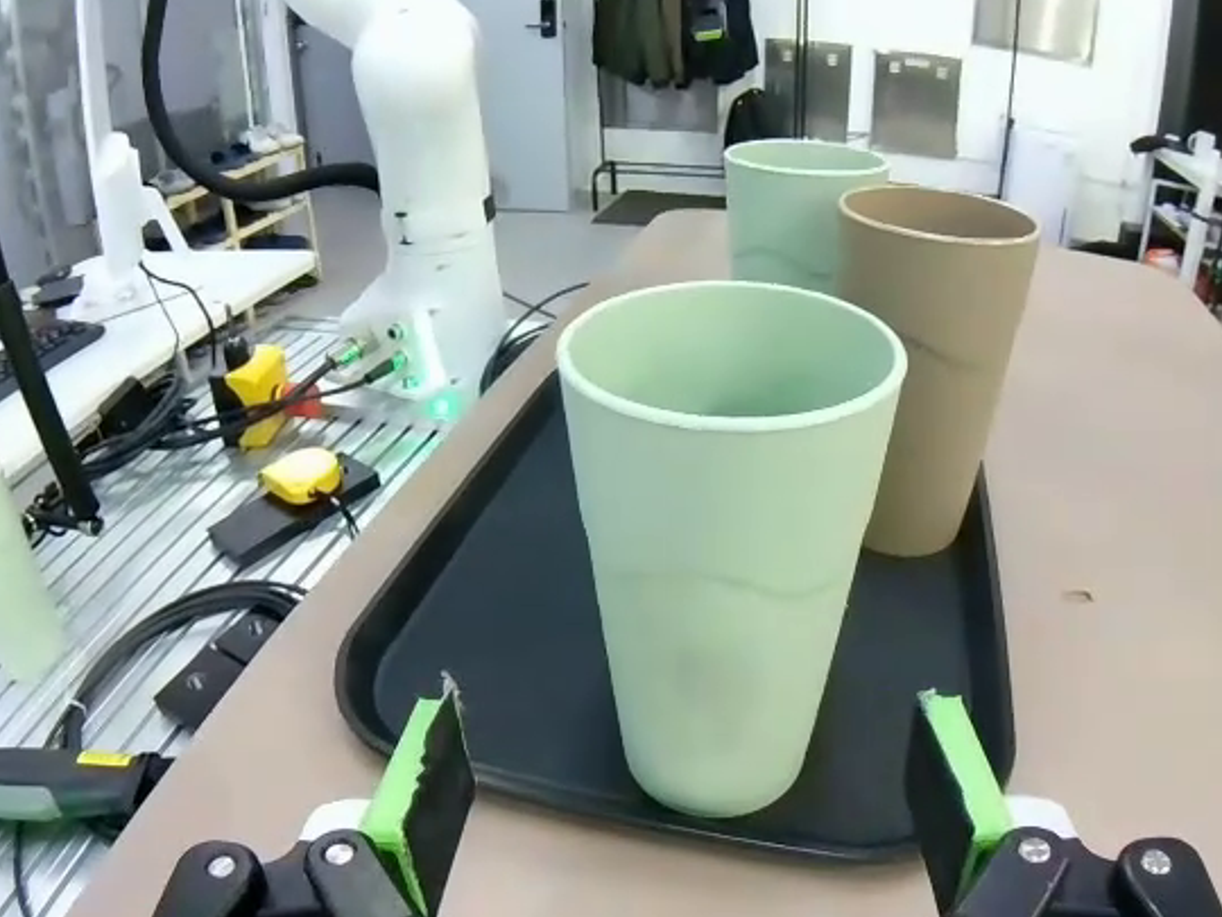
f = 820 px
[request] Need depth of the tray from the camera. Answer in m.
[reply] Approx. 0.355 metres
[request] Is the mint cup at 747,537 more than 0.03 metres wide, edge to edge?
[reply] Yes
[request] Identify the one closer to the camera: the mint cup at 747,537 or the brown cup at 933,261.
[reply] The mint cup
